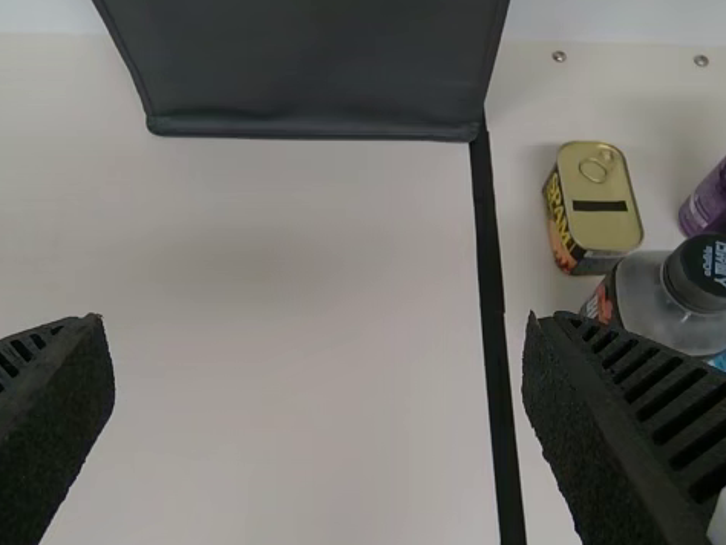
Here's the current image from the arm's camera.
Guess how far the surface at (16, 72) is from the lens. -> 22.9 inches.
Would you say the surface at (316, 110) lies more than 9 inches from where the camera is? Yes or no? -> Yes.
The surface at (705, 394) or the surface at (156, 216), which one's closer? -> The surface at (705, 394).
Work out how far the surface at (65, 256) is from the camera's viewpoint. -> 19.4 inches.
